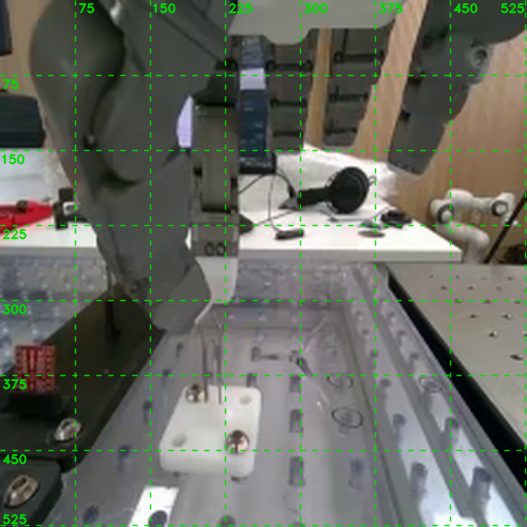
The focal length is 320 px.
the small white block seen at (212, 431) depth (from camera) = 5.5in.
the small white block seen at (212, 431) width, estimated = 1.6in.
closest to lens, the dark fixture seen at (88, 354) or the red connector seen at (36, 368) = The red connector.
